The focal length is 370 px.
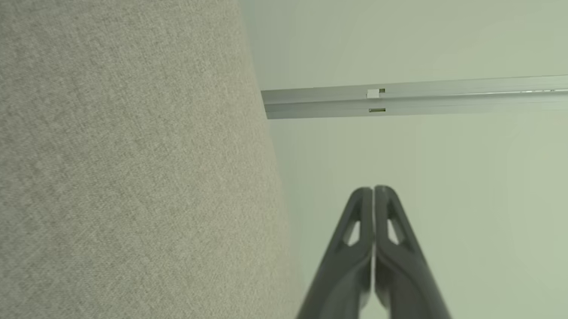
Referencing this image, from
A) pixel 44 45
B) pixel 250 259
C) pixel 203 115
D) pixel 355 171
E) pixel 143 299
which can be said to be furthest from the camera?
pixel 355 171

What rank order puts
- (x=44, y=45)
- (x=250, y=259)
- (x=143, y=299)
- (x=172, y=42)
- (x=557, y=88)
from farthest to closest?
(x=557, y=88) → (x=250, y=259) → (x=172, y=42) → (x=143, y=299) → (x=44, y=45)

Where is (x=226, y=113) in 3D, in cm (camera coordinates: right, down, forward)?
(-4.7, -4.0, 33.2)

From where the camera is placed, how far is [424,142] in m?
0.755

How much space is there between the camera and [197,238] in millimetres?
278

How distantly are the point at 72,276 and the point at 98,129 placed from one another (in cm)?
7.1

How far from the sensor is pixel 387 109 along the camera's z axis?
2.428ft

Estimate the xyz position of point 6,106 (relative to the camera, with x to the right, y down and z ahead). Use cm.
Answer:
(-10.5, -2.0, 16.1)

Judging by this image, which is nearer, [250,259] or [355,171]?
[250,259]

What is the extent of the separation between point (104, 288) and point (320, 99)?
61.8 centimetres

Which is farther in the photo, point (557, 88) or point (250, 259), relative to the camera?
point (557, 88)

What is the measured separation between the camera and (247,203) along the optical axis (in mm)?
364

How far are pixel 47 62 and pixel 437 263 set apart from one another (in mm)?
940

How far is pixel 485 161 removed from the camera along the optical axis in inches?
28.97

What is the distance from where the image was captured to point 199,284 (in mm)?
277

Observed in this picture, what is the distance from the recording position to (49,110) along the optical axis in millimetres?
177

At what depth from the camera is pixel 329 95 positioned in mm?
754

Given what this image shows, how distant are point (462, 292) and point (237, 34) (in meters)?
0.927

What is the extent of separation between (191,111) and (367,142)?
0.571 metres

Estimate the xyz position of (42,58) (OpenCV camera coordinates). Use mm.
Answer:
(-100, -43, 176)

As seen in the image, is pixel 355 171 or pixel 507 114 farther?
pixel 355 171

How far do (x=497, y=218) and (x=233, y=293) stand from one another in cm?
73.4

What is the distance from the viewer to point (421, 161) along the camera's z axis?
30.69 inches
